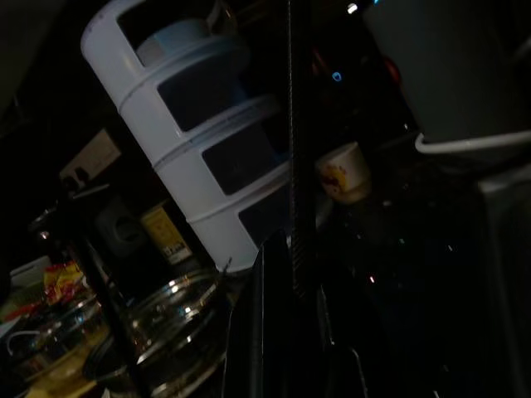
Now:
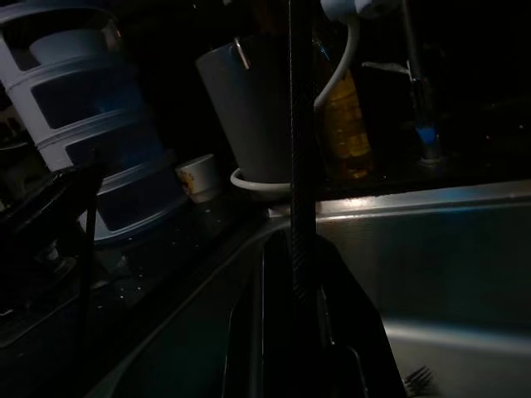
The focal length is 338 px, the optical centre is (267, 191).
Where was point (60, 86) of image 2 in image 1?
[188, 80]
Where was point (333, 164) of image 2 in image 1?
out of view
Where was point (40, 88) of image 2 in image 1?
[166, 85]
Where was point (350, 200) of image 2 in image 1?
out of view
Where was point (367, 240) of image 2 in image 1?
out of view
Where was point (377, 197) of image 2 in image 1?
out of view
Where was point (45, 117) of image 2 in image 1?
[174, 119]
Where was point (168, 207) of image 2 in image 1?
[321, 212]
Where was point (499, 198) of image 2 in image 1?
out of view
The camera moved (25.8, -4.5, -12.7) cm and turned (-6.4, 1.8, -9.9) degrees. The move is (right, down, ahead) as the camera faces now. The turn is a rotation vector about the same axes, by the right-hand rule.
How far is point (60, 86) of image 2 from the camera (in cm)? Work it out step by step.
Same point in image 1: (188, 80)
Lens distortion: small
Without the rotation = (188, 80) rotated by (6.4, -1.8, 9.9) degrees = (198, 22)
Parallax in x = 198 - 60 = 138 px
Pixels from centre = 198 - 267 = -69 px
Depth = (focal length * move right - pixels from centre * move ahead) / parallax = (338 * 25.8 - (-69) * (-12.7)) / 138 = (8720.4 - 876.3) / 138 = 7844.1 / 138 = 56.8 cm
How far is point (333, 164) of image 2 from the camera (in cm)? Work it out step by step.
Same point in image 1: out of view, so can't triangulate
Depth by eye ≈ 53.7 cm
